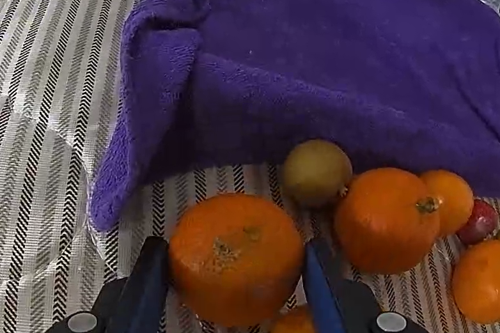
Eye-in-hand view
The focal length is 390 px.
Which side edge, right or left, would the small red fruit @ x=477, y=220 leave the frame through if it took the shortest horizontal path out?

right

Should I advise someone starting from the greenish fruit @ x=316, y=172 to search to the right in the image for the small red fruit @ x=477, y=220?

yes

A list of the two items meant to run from right to left was accidentally written left to right. Which item heads that mistaken list, the greenish fruit @ x=316, y=172 or the large orange @ x=235, y=257?

the large orange

Hooking the purple towel @ x=339, y=37 and towing it rightward across the picture would take it which way, toward the centre or away from the centre?

away from the centre

